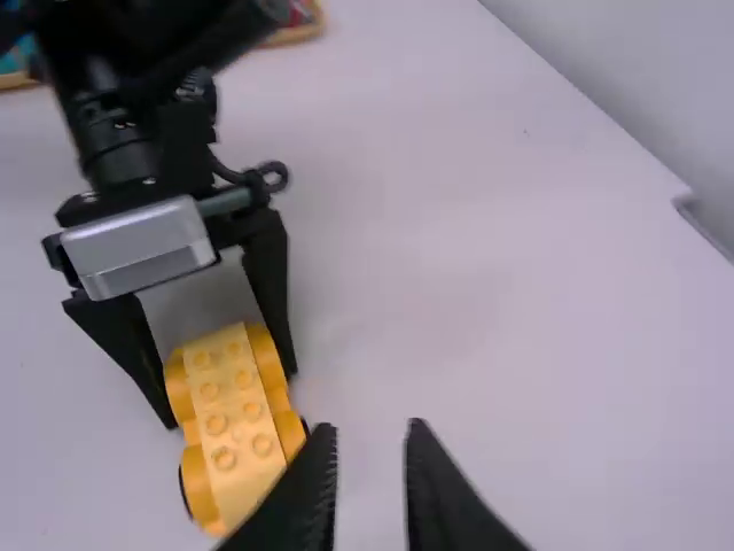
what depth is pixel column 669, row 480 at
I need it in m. About 0.230 meters
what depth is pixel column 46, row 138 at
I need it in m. About 0.359 meters
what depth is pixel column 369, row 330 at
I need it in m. About 0.272 meters
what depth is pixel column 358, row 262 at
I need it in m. About 0.300 meters
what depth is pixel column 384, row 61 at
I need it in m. About 0.440 meters
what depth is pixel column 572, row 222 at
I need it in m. About 0.330 meters
